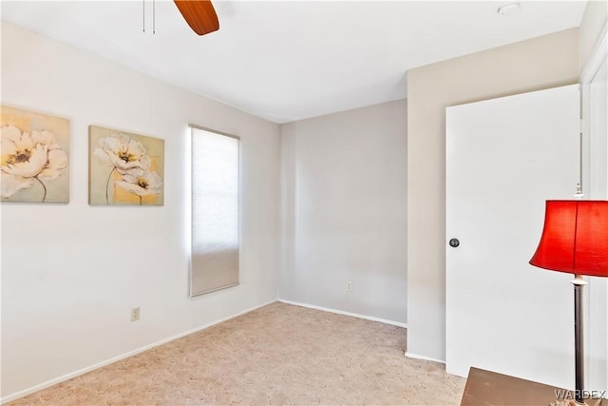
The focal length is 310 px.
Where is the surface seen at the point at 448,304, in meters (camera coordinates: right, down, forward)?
(1.08, 0.76, 2.33)

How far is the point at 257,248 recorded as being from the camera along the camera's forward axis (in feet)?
13.1

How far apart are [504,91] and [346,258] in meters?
2.31

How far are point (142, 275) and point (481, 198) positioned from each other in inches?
110

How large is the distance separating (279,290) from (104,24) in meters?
3.41

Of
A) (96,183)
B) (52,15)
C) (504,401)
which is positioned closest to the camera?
(504,401)

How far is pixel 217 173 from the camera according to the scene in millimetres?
3451

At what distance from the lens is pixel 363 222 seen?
3.66m

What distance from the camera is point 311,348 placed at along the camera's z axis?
109 inches

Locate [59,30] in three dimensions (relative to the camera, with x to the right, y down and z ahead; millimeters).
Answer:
(-1646, -1157, 2111)

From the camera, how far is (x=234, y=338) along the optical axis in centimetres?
298

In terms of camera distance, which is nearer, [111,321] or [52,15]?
[52,15]

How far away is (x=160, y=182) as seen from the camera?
9.44 feet

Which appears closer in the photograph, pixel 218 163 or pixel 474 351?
pixel 474 351

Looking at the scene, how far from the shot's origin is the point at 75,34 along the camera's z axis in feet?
7.09

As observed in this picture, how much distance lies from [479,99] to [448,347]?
1852 millimetres

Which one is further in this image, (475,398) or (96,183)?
(96,183)

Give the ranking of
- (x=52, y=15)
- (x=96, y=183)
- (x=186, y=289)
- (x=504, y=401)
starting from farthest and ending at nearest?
(x=186, y=289)
(x=96, y=183)
(x=52, y=15)
(x=504, y=401)

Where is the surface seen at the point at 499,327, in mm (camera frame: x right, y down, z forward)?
(1334, 850, 2145)

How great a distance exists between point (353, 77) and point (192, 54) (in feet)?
4.47

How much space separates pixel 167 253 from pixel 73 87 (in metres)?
1.52

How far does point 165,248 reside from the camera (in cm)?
293

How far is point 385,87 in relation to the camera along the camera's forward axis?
3039 mm
